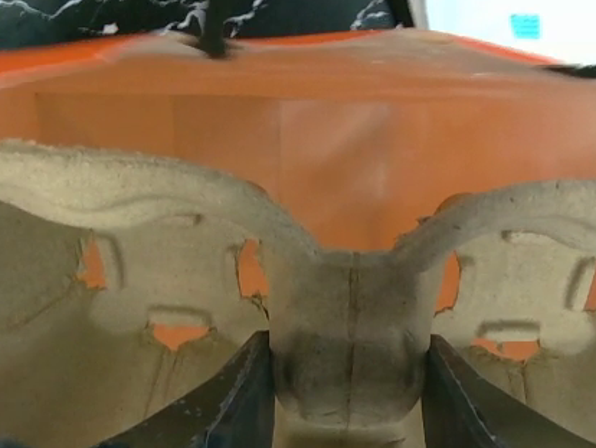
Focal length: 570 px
What distance separates the point at column 582, row 236 from the camera?
Answer: Roughly 10.6 cm.
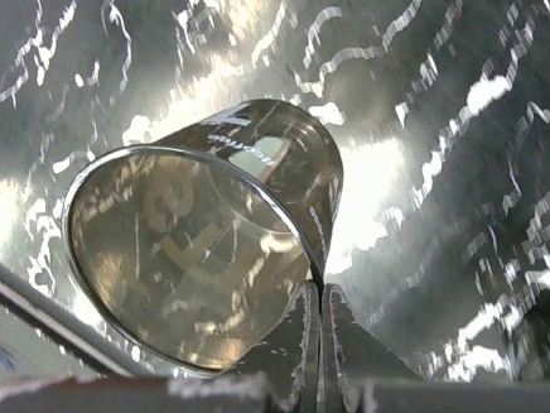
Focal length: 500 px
What distance separates the point at column 204, row 25 from the camera?
Answer: Roughly 34.5 cm.
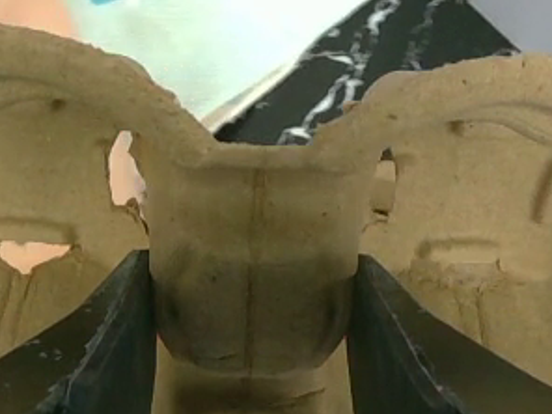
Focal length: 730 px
What distance separates the point at column 551, row 316 from the camera?
Answer: Roughly 17.3 cm.
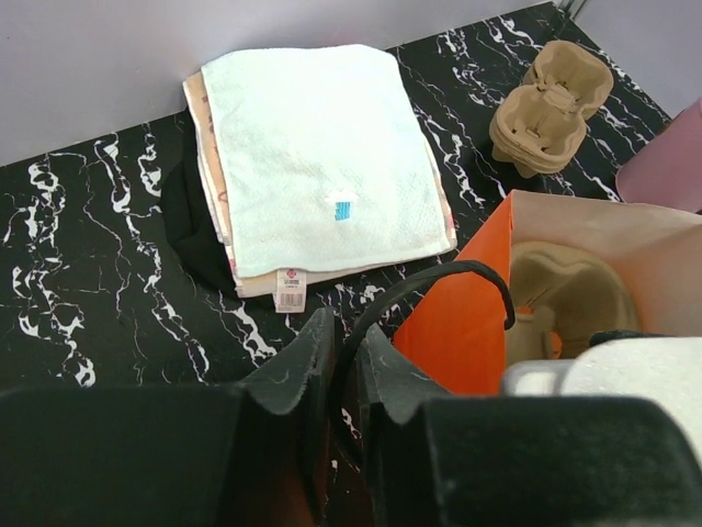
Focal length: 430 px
What distance separates the point at column 640, row 268 from the camera?
Answer: Roughly 24.6 cm.
